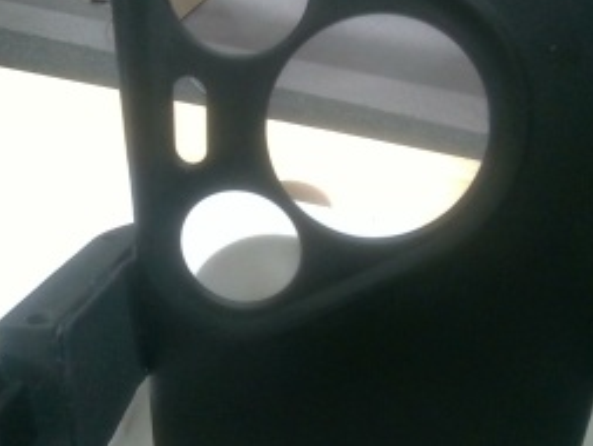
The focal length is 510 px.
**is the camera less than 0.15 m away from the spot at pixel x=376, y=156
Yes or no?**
No

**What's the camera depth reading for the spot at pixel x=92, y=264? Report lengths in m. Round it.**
About 0.08 m

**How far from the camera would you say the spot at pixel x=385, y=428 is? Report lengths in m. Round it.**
About 0.08 m

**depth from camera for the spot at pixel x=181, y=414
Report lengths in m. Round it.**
About 0.09 m

